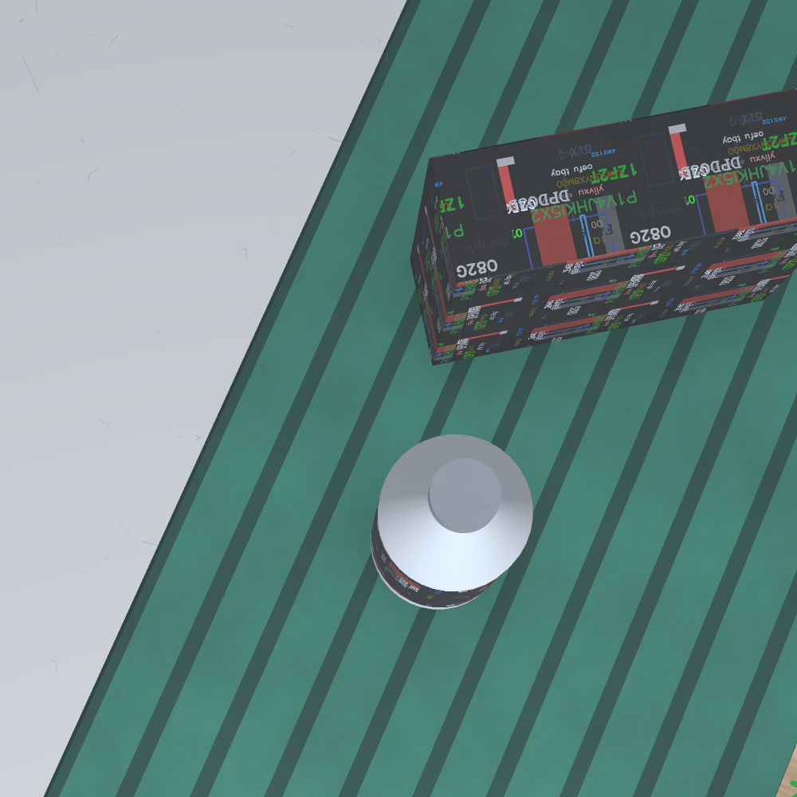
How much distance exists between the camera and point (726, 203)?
919 millimetres

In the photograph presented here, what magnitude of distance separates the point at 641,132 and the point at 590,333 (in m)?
0.196

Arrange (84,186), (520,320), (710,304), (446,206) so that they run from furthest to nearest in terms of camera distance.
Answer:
1. (84,186)
2. (710,304)
3. (520,320)
4. (446,206)

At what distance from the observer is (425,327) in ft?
3.581

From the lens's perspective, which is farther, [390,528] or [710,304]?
[710,304]

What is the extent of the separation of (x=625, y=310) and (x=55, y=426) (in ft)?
2.501

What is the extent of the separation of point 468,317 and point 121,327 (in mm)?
779

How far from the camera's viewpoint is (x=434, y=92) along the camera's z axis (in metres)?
1.122

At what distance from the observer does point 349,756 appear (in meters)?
1.064

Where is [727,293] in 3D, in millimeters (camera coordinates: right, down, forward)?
(165, -53, 1068)

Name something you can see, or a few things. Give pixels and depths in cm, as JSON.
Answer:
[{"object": "box", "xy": [606, 226], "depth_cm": 91.5}]

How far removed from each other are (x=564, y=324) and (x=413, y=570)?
0.183 metres

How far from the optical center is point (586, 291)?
3.227 feet

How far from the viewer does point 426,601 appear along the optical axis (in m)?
1.033

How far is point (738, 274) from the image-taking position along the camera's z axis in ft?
3.352

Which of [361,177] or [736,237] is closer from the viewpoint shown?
[736,237]

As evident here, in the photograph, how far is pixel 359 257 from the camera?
110.6cm

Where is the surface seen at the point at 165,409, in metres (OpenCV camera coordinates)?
(-0.187, 0.009, 1.713)
